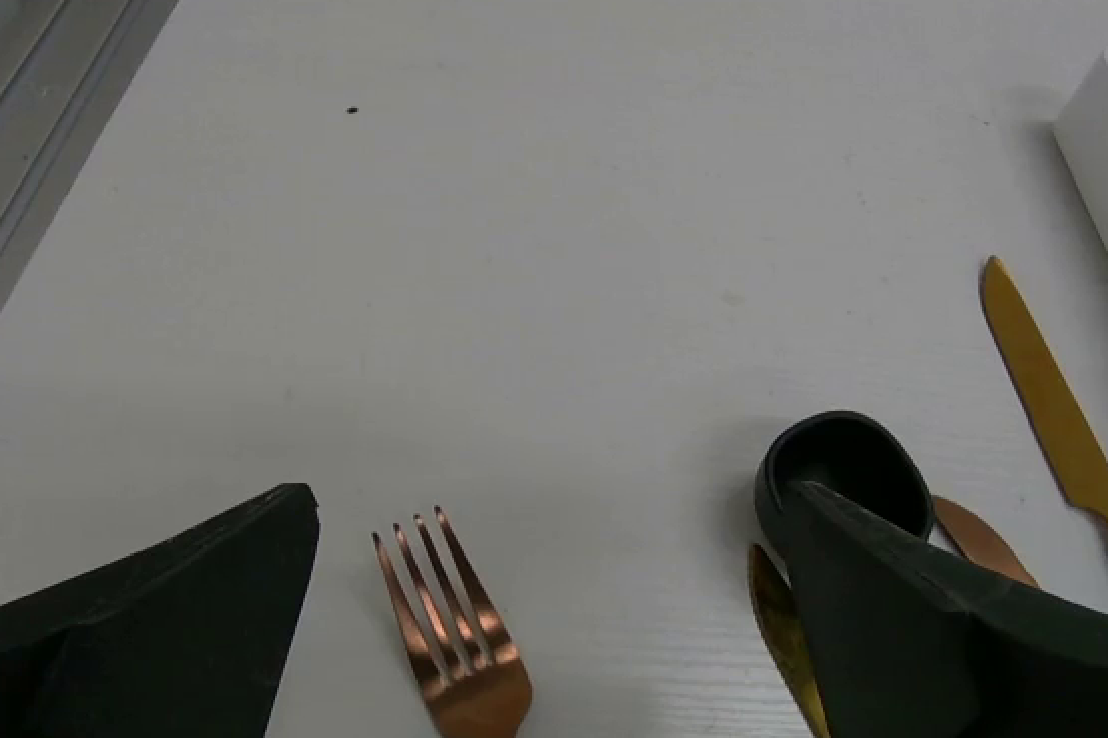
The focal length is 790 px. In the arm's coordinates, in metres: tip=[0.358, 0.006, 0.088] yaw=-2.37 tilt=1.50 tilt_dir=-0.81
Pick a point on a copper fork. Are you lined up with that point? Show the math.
Copper fork: pixel (458, 644)
Spot straight below the gripper: (534, 639)
Offset right in the picture ≈ -0.020 m
Offset up in the picture ≈ -0.003 m
Picture right, in the arm's axes = (cos(yaw), sin(yaw)) = (cos(-2.37), sin(-2.37)) = (-0.717, -0.697)
Picture up, in the arm's axes = (-sin(yaw), cos(yaw)) = (0.697, -0.717)
Move = offset right * picture right + offset up * picture up = -0.020 * (-0.717, -0.697) + (-0.003) * (0.697, -0.717) = (0.012, 0.016) m
New position = tip + move = (0.358, 0.006) + (0.012, 0.016) = (0.370, 0.022) m
Length of the move = sqrt(0.012^2 + 0.016^2) = 0.02000 m
Lined up (within 0.02 m)? 0.02000 >= 0.02, so no
